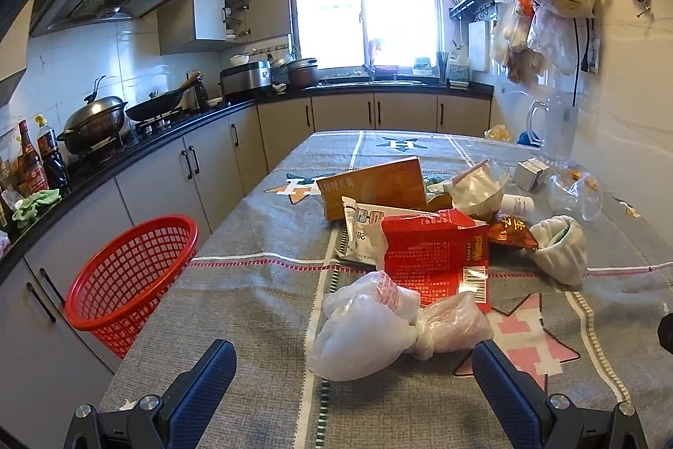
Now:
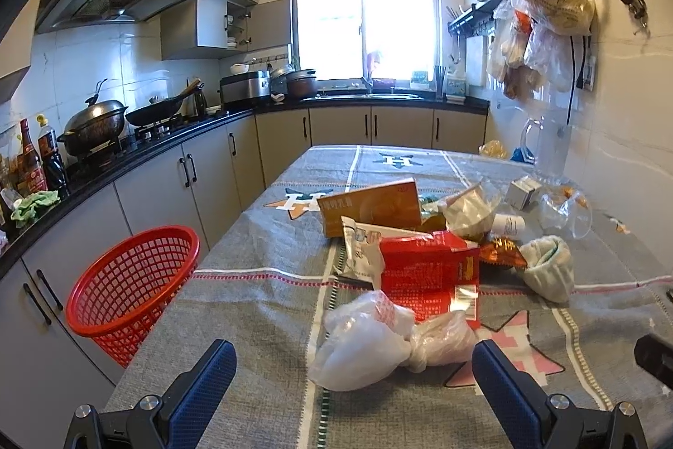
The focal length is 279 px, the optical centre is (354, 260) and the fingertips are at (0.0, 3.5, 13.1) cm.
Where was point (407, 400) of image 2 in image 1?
[413, 391]
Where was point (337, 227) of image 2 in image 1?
[338, 209]
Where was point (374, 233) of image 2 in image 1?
[377, 213]
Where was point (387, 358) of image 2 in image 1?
[390, 344]
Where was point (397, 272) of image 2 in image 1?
[401, 253]
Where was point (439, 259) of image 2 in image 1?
[445, 239]
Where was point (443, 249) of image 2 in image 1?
[450, 228]
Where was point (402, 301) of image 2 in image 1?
[407, 284]
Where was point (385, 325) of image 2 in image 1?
[388, 307]
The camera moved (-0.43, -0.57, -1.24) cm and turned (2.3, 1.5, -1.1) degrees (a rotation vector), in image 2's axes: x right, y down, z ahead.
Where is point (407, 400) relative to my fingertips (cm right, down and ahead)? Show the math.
Match in image 1: (413, 391)
Lens distortion: too large to triangulate
Depth by eye ≈ 14.7 cm
Right of the camera ≈ 3.1 cm
Down from the camera ≈ 8.3 cm
From the fingertips = (right, down, depth) - fingertips = (3.1, 8.3, 14.7) - (0.0, 3.5, 13.1) = (3.1, 4.8, 1.6) cm
Would closing now pinch that exact spot? no
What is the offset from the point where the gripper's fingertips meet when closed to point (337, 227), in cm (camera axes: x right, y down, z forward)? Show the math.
Match in image 1: (338, 209)
Lens distortion: small
Corrected for the turn = (338, 209) rotated by (-2.3, -1.5, 1.1) degrees = (332, 220)
Disparity in y = 220 - 227 = -7 px, too small to triangulate
Depth by eye ≈ 28.6 cm
Right of the camera = (x - centre x) × depth / focal length = (337 - 354) × 28.6 / 279 = -1.7 cm
Down from the camera = (y - centre y) × depth / focal length = (227 - 260) × 28.6 / 279 = -3.4 cm
From the fingertips = (right, down, depth) - fingertips = (-1.7, -3.4, 28.6) - (0.0, 3.5, 13.1) = (-1.7, -6.9, 15.5) cm
Would closing now pinch that exact spot? no
